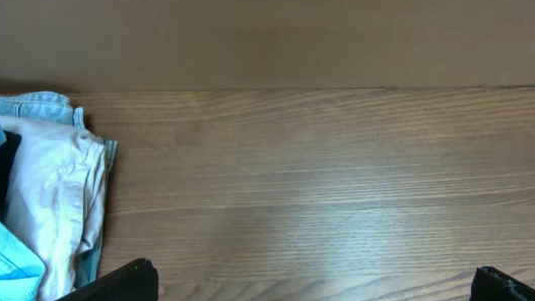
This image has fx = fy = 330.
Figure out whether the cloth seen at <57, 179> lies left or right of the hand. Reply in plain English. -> The cloth seen at <57, 179>? left.
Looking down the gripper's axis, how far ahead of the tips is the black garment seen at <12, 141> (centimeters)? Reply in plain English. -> That'd be 23.6 cm.
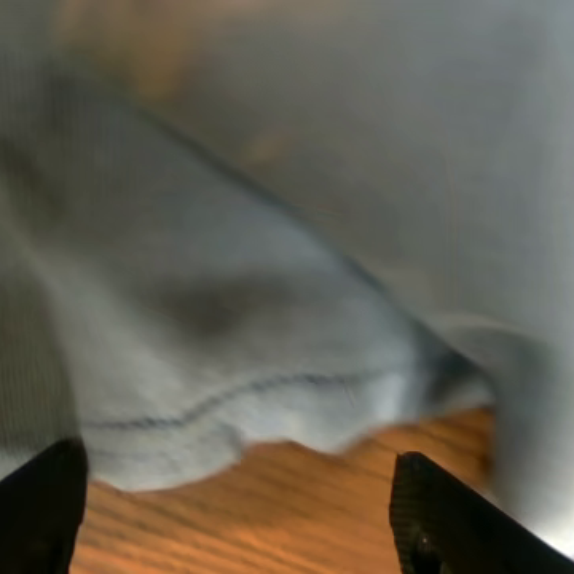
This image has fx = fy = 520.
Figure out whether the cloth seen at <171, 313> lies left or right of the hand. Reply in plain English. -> The cloth? left.
